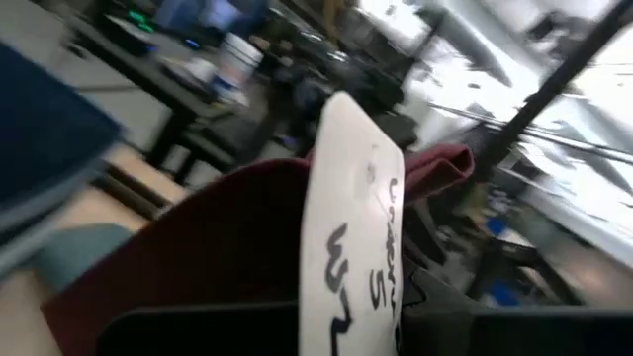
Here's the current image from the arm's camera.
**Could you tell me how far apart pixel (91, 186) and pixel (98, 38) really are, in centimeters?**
~53 centimeters

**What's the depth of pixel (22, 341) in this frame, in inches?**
~15 inches

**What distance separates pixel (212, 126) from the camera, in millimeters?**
~1051 millimeters

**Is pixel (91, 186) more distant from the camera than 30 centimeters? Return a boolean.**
True

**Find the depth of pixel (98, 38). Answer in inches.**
~36 inches

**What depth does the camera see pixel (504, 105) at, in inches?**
~152 inches

